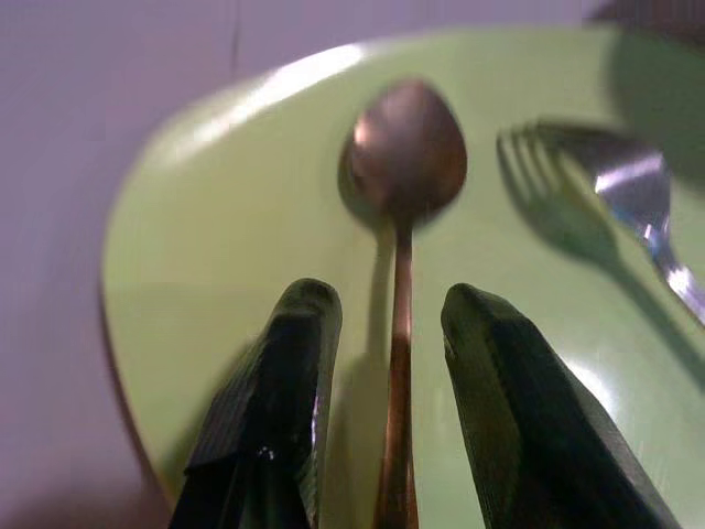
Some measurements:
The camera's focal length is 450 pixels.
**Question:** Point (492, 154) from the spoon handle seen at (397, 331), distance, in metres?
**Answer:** About 0.077m, straight-line.

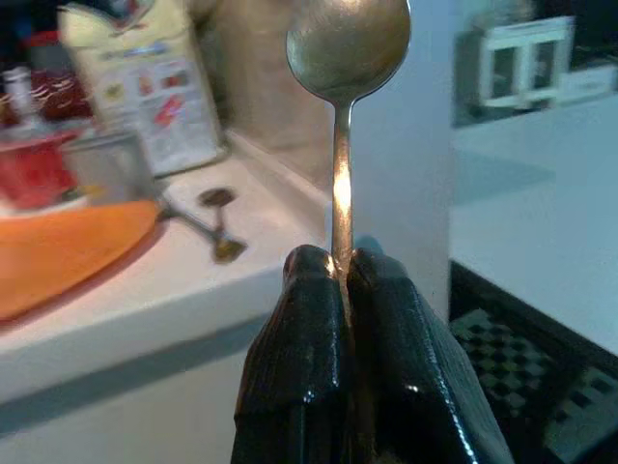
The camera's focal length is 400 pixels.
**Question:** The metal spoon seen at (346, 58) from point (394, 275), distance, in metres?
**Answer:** About 0.073m, straight-line.

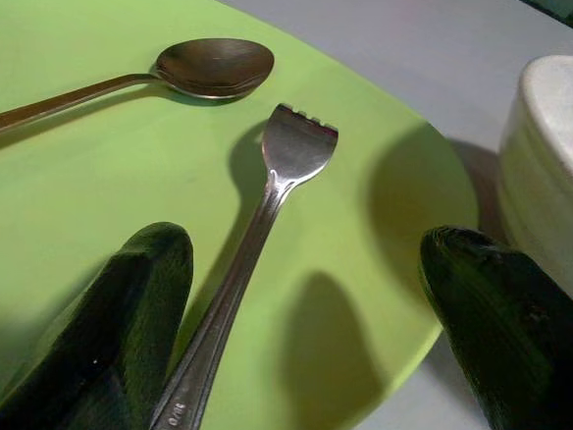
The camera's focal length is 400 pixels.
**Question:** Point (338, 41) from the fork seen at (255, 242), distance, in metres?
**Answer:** About 0.155m, straight-line.

